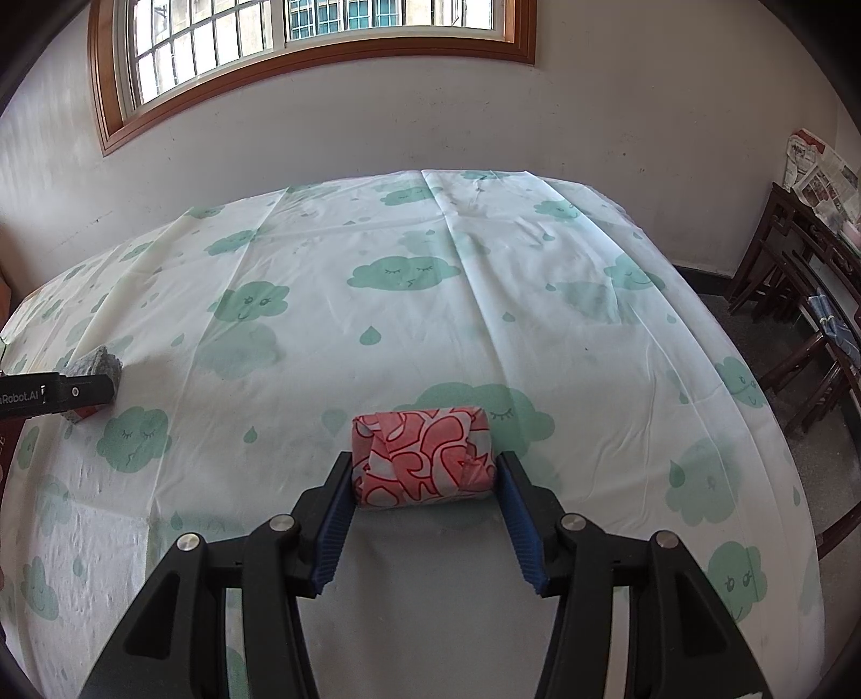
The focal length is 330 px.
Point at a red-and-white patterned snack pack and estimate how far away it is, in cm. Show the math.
Position in the image: (423, 462)
Opposite edges: (352, 462), (493, 453)
Size in the image = √((493 − 352)² + (462 − 453)²) = 141 px
Real size ≈ 4.7 cm
Depth = focal length × real size ÷ size in the image = 330 × 4.7 ÷ 141 = 11.0 cm
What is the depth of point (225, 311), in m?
0.195
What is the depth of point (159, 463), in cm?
12.3
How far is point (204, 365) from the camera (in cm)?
16.4
